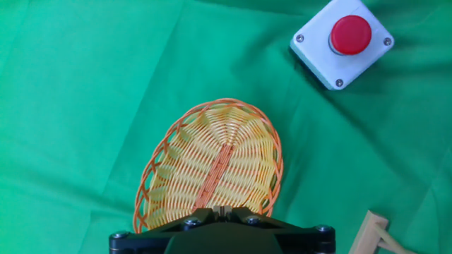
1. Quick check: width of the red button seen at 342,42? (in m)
0.034 m
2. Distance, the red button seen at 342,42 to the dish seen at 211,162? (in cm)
19.8 cm
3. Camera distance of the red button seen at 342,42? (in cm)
28.2 cm
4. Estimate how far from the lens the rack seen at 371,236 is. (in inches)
14.8 in
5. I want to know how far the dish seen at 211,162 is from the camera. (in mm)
386 mm
